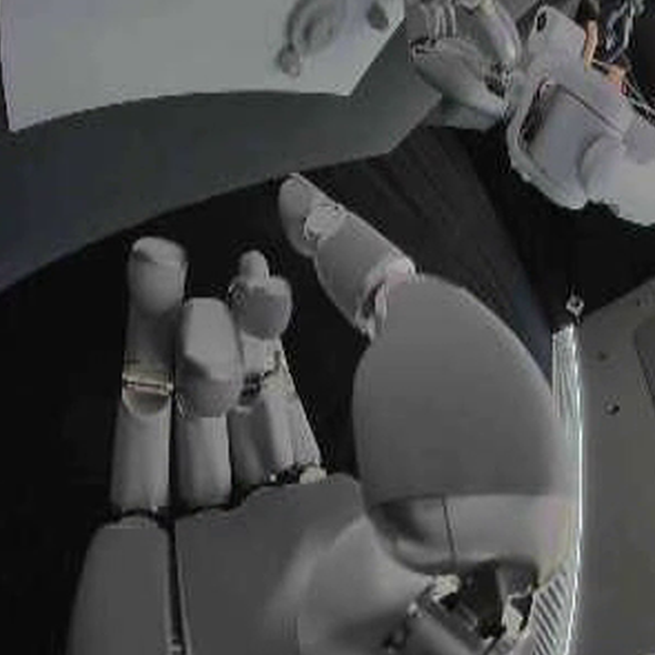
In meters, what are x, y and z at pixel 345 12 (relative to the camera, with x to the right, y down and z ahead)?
(0.016, -0.228, 0.210)

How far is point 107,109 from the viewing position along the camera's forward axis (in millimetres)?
155

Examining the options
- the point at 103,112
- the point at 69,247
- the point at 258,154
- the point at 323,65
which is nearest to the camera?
the point at 103,112

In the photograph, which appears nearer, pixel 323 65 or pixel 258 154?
pixel 323 65

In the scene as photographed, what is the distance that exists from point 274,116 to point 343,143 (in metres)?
0.235

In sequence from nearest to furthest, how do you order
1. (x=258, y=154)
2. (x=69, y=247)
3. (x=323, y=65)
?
1. (x=69, y=247)
2. (x=323, y=65)
3. (x=258, y=154)

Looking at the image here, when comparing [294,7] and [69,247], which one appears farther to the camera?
[69,247]

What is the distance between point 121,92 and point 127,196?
11.0cm

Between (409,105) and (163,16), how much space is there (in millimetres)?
564

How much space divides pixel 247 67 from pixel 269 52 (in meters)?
0.023

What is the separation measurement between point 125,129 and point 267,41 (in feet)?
0.433

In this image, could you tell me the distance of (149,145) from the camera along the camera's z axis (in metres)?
0.214

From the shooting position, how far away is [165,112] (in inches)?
7.81

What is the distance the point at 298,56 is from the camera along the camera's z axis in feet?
0.747

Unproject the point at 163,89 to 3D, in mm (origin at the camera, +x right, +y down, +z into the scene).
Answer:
(-124, -142, 175)

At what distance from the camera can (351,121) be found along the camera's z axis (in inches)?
18.00

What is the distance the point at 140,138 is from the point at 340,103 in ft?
0.946

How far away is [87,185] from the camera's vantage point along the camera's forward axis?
0.192 metres

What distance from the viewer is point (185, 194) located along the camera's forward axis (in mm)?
315

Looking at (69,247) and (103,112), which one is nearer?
(103,112)

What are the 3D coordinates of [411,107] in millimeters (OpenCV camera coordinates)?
(191, -393, 581)

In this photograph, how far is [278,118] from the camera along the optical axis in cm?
32.1

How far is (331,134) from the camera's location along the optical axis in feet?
1.495
